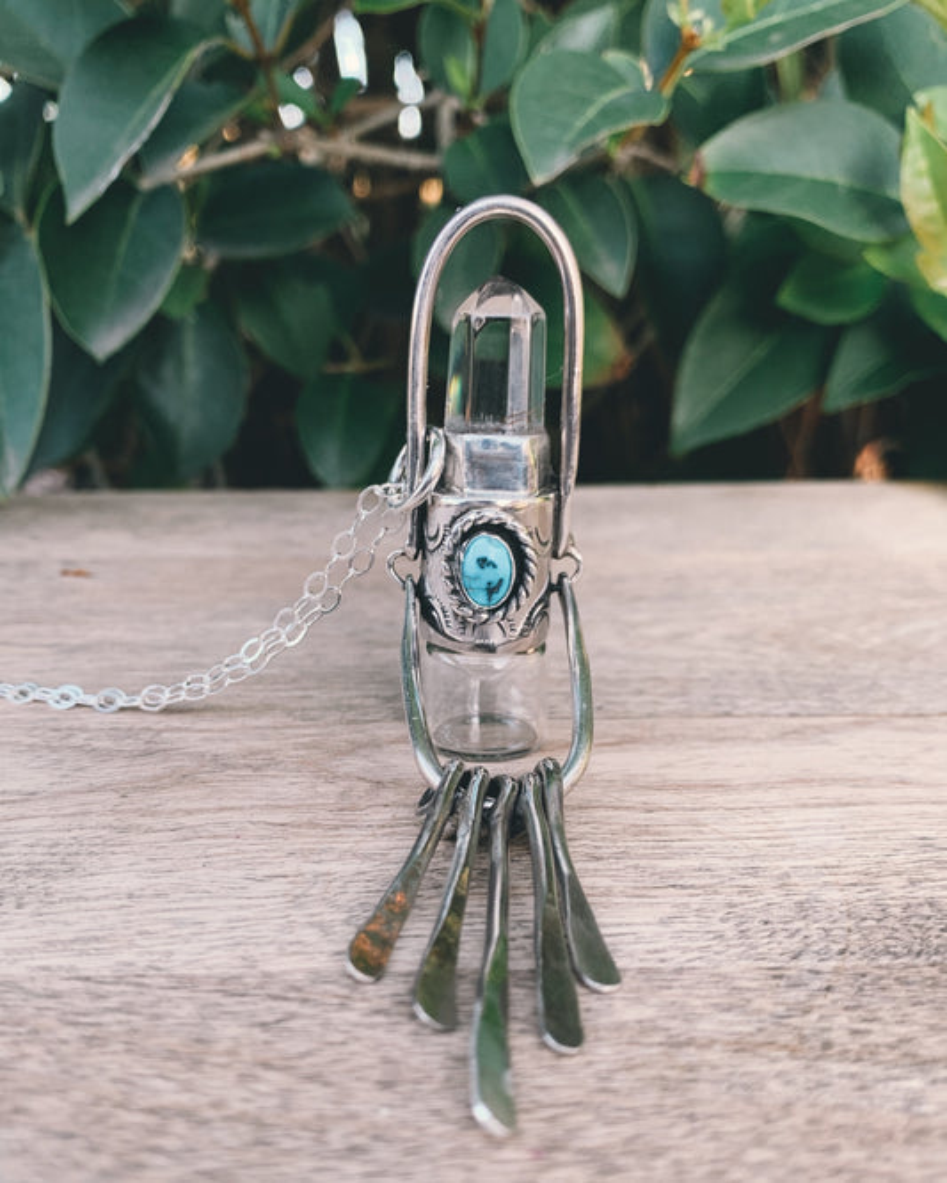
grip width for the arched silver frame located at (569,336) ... 18 millimeters
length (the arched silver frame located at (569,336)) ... 39 millimeters
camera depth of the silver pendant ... 190 millimeters
